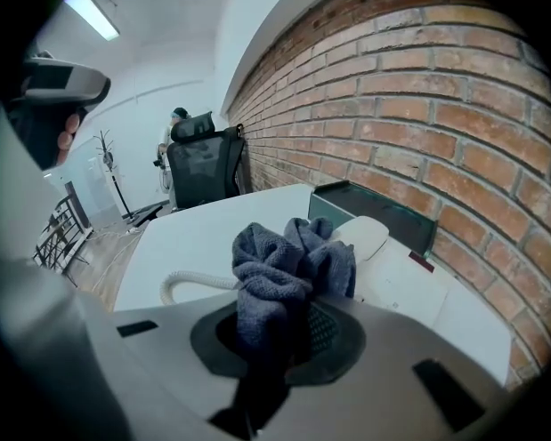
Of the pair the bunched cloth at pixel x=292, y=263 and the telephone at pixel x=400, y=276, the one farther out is the telephone.
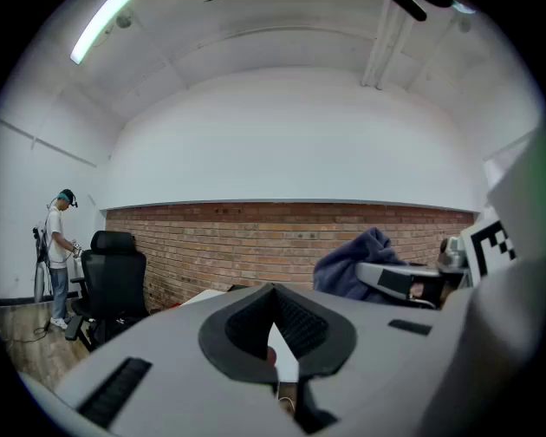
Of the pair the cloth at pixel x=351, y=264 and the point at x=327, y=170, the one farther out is the point at x=327, y=170.
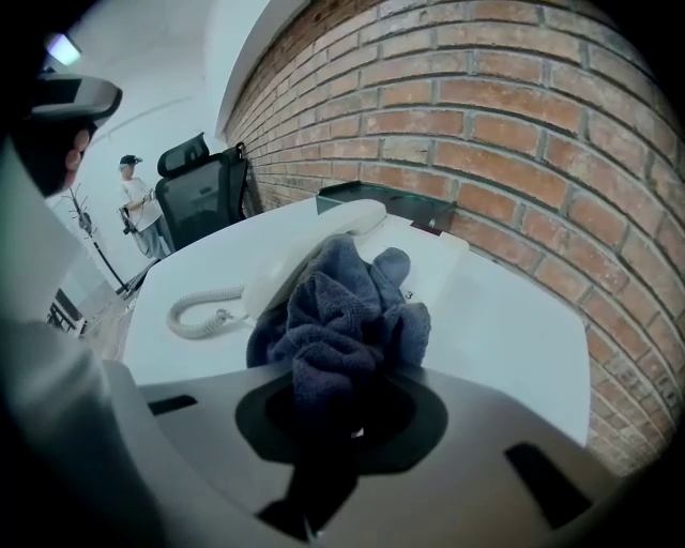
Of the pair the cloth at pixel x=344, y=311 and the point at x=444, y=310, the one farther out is the point at x=444, y=310.
